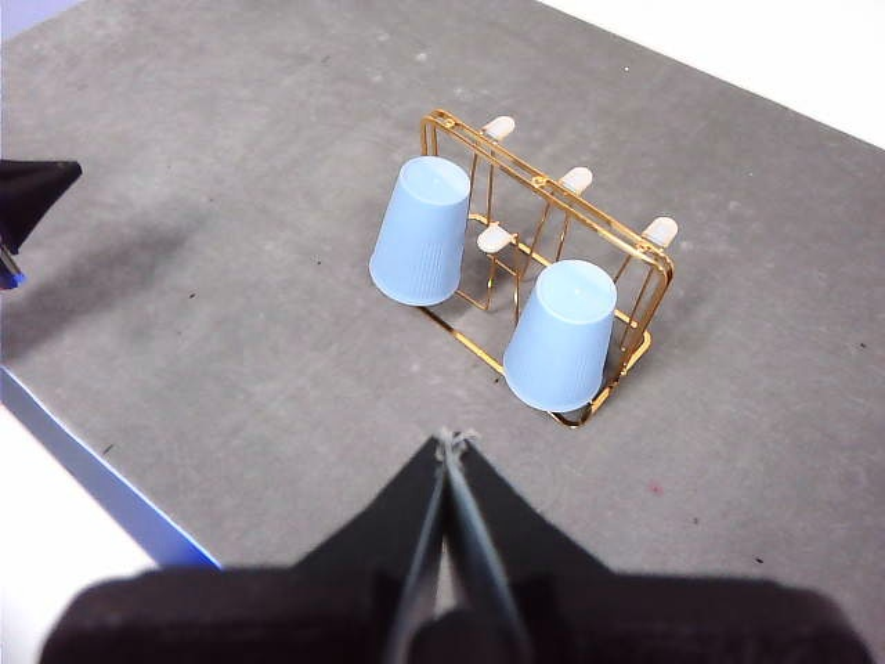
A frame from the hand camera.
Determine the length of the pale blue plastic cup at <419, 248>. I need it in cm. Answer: About 11.9 cm
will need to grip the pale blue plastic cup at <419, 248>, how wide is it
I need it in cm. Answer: About 6.6 cm
